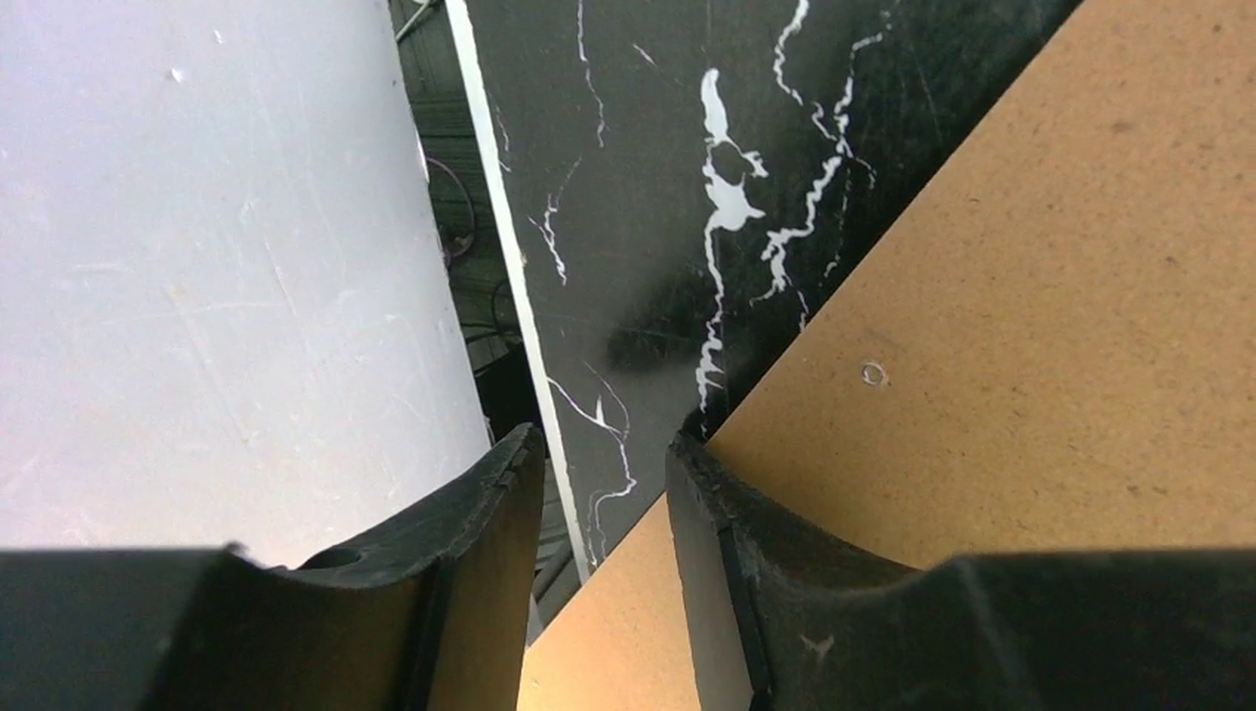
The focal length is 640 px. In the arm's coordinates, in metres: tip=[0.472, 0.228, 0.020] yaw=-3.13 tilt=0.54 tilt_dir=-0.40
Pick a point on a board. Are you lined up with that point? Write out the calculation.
Board: pixel (1037, 296)
Spot straight below the gripper: (623, 415)
Error right in the picture ≈ 0.069 m
Error up in the picture ≈ 0.058 m
Picture right, in the arm's axes = (cos(yaw), sin(yaw)) = (cos(-3.13), sin(-3.13)) = (-1.000, -0.012)
Picture up, in the arm's axes = (-sin(yaw), cos(yaw)) = (0.012, -1.000)
Move = error right × picture right + error up × picture up = 0.069 × (-1.000, -0.012) + 0.058 × (0.012, -1.000) = (-0.068, -0.059) m
Target = tip + move = (0.472, 0.228) + (-0.068, -0.059) = (0.404, 0.169) m
Length of the move = √((-0.068)² + (-0.059)²) = 0.090 m
Lined up (within 0.02 m)? 0.090 ≥ 0.02, so no
